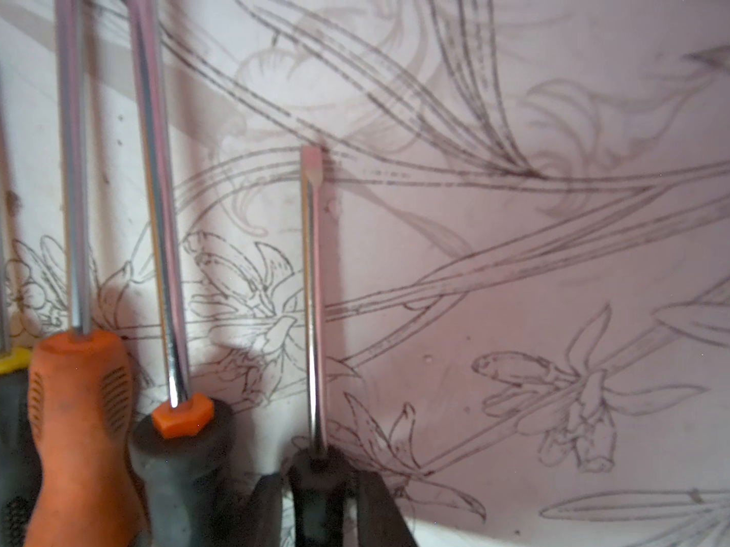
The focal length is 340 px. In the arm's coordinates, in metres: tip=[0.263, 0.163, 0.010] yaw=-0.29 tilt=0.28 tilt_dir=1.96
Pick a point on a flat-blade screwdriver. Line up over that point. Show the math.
Flat-blade screwdriver: at (183, 436)
Spot straight below the gripper: (321, 495)
Gap right in the image ≈ -0.031 m
Gap up in the image ≈ 0.024 m
Image right, in the arm's axes = (cos(yaw), sin(yaw)) = (cos(-0.29), sin(-0.29)) = (0.958, -0.286)
Image up, in the arm's axes = (-sin(yaw), cos(yaw)) = (0.286, 0.958)
Move = gap right × image right + gap up × image up = -0.031 × (0.958, -0.286) + 0.024 × (0.286, 0.958) = (-0.023, 0.032) m
Goal = tip + move = (0.263, 0.163) + (-0.023, 0.032) = (0.240, 0.195) m
Distance to move = √((-0.023)² + 0.032²) = 0.039 m
Lined up already (within 0.02 m)? 0.039 ≥ 0.02, so no
